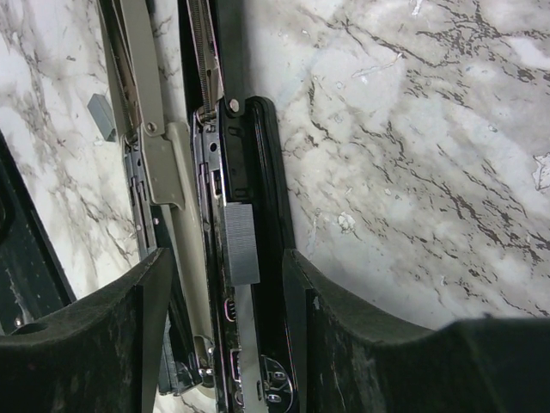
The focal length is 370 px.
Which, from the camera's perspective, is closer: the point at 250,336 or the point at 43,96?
the point at 250,336

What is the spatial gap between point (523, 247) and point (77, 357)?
13.3 cm

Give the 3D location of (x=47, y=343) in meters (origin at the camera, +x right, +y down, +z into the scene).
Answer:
(-0.034, 0.020, 0.052)

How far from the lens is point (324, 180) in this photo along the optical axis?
0.165m

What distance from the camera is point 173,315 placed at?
0.187 metres

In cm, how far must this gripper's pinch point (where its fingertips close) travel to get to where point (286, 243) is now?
3.2

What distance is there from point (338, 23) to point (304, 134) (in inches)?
1.88

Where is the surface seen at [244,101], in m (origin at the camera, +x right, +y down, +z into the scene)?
(-0.014, -0.048, 0.168)

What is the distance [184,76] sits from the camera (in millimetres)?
174

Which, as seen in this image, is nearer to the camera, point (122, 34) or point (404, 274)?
point (404, 274)

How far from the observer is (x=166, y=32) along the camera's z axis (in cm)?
21.7

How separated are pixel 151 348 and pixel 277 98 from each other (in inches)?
4.81

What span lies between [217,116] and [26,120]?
0.886 ft

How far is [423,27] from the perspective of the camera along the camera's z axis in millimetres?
142

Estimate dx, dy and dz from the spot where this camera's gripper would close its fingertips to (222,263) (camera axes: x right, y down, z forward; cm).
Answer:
(-0.5, 0.5, 1.5)

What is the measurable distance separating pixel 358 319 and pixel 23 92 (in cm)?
38.0

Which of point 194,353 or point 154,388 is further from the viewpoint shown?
point 194,353

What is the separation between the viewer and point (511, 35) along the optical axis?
128mm

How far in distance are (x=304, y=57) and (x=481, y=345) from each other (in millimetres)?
156

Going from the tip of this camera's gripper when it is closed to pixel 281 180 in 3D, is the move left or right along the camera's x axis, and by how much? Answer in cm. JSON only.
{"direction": "right", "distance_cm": 2.1}

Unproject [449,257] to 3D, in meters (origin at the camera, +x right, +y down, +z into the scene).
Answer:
(0.062, 0.018, 0.140)

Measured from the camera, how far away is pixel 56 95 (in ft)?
0.967

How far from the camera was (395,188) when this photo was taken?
0.149m

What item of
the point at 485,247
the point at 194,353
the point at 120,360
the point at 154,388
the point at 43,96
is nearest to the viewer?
the point at 120,360

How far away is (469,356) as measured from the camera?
0.114ft

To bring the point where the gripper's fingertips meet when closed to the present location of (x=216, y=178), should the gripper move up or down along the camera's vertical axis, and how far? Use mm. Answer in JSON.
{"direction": "up", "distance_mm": 32}

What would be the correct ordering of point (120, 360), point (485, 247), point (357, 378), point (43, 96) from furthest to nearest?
point (43, 96) > point (485, 247) > point (120, 360) > point (357, 378)
